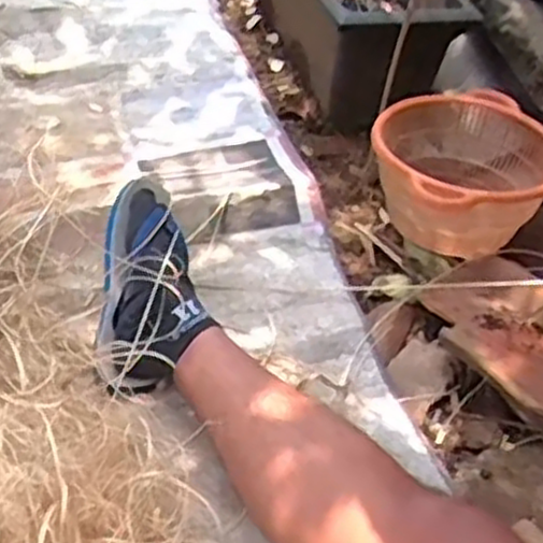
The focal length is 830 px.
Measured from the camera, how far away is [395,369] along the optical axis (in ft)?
3.24

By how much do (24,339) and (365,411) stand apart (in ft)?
1.27

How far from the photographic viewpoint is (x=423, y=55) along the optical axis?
1229 millimetres

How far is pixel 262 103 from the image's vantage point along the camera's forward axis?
1.31 meters

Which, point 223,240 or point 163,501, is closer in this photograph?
point 163,501

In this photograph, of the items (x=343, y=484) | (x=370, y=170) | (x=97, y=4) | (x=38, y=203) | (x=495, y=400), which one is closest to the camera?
(x=343, y=484)

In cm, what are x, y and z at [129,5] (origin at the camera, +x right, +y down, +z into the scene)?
(-25.5, -47.8, 147.1)

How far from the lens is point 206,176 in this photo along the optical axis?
118.6cm

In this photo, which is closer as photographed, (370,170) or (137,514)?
(137,514)

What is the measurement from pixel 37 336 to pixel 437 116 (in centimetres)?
65.7

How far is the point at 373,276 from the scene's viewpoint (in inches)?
43.55

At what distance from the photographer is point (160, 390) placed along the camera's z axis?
0.94 meters

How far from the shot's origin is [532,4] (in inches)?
47.87

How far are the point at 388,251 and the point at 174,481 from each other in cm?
48.4

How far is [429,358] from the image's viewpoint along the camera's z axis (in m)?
0.97

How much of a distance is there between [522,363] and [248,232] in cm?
38.9

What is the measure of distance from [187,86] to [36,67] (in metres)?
0.25

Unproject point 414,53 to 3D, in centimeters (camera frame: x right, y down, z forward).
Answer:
(20.8, -31.8, 120.7)

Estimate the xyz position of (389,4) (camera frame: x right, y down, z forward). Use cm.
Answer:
(19.1, -43.0, 133.2)

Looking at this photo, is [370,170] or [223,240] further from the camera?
[370,170]

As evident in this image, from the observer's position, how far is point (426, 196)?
1.02 meters

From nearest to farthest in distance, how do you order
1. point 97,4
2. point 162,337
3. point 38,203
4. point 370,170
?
point 162,337 → point 38,203 → point 370,170 → point 97,4

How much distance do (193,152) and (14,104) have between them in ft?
1.01
